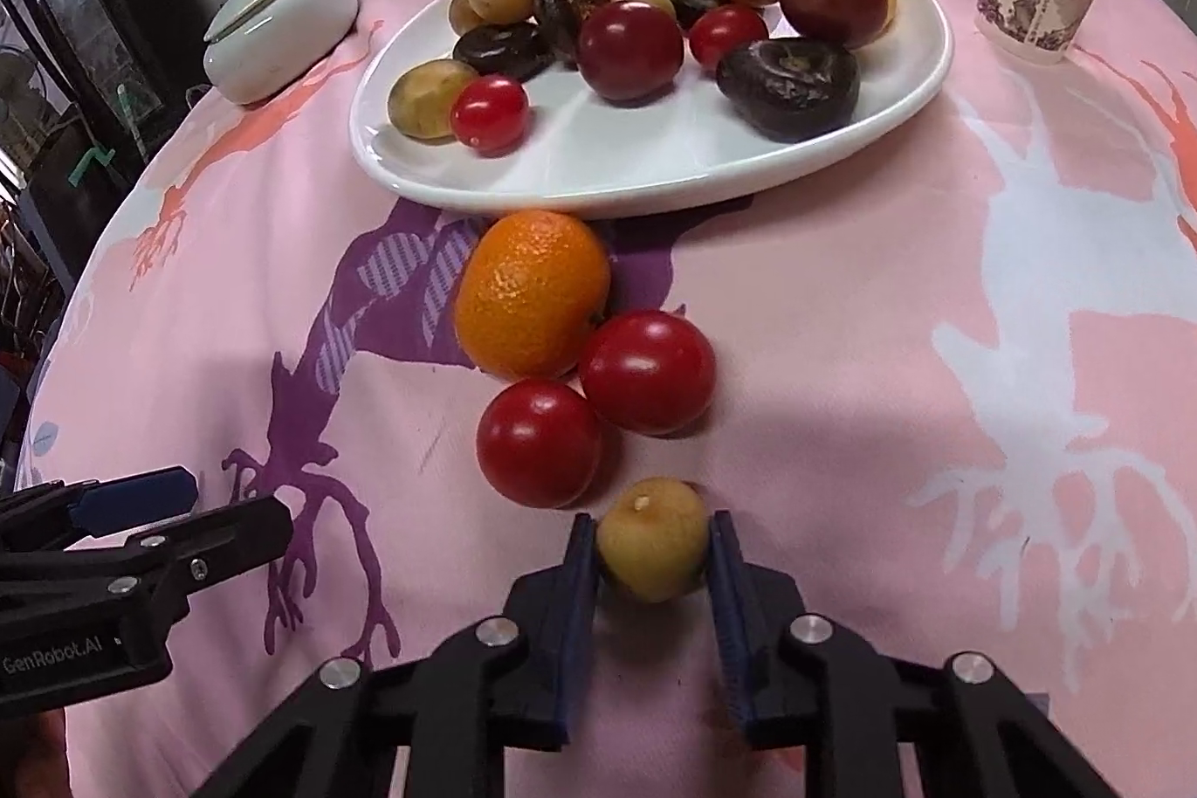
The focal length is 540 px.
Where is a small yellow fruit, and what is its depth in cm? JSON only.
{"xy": [653, 548], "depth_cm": 10.7}
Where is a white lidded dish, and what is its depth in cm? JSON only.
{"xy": [275, 28], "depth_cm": 24.2}
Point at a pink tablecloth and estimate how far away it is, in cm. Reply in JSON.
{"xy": [837, 366], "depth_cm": 13.7}
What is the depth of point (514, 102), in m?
0.17
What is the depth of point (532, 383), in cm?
12.2
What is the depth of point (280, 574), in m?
0.14
